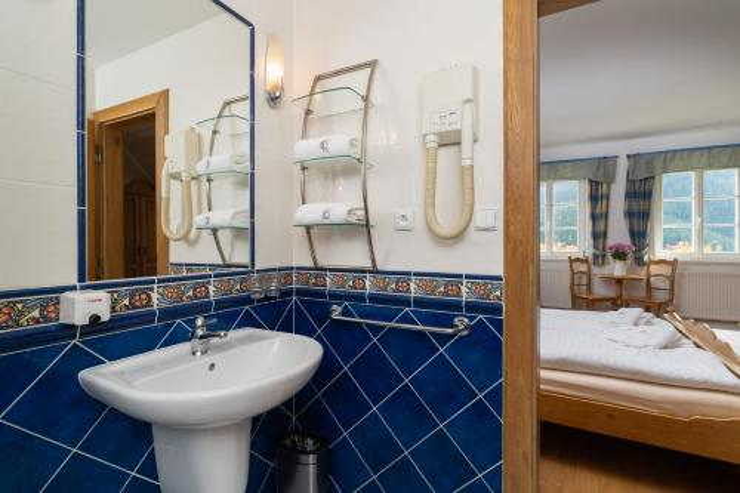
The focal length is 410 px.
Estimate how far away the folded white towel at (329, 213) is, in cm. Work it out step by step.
Edge pixels: (294, 214), (364, 213)
True size ≈ 24.5 cm
Size in the image = √((364 - 294)² + (214 - 213)²) = 70 px
Depth = focal length × true size / size in the image = 410 × 24.5 / 70 = 143.5 cm
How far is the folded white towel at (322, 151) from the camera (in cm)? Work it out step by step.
Edge pixels: (293, 151), (360, 146)
True size ≈ 23.7 cm
Size in the image = √((360 - 293)² + (151 - 146)²) = 67 px
Depth = focal length × true size / size in the image = 410 × 23.7 / 67 = 145.0 cm
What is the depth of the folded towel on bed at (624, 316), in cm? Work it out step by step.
Edge pixels: (608, 312), (645, 312)
True size ≈ 27.0 cm
Size in the image = 645 - 608 = 37 px
Depth = focal length × true size / size in the image = 410 × 27.0 / 37 = 299.2 cm
